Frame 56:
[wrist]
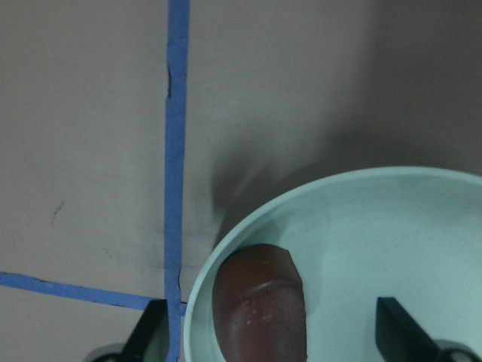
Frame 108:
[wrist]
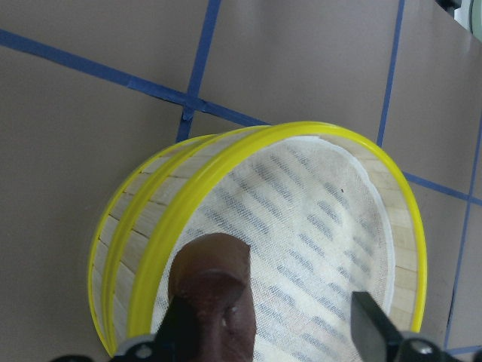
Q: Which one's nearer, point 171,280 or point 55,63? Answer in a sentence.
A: Comparing point 171,280 and point 55,63, the smaller distance from the camera belongs to point 171,280.
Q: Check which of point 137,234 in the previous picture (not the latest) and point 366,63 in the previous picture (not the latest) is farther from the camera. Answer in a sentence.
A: Ranking point 137,234 in the previous picture (not the latest) and point 366,63 in the previous picture (not the latest) by depth, the farther comes out as point 137,234 in the previous picture (not the latest).
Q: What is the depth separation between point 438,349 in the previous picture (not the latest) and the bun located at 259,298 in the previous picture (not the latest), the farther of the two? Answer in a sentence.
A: From the camera, the bun located at 259,298 in the previous picture (not the latest) is more distant than point 438,349 in the previous picture (not the latest) by 1.3 in.
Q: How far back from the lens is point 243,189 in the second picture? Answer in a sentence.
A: Relative to the camera, point 243,189 in the second picture sits at a depth of 8.6 in.
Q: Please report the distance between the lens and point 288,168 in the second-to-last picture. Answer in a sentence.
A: Seen from the camera, point 288,168 in the second-to-last picture lies at a depth of 6.7 in.
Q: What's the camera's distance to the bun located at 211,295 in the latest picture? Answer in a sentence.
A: The camera's distance to the bun located at 211,295 in the latest picture comes out to 5.5 in.
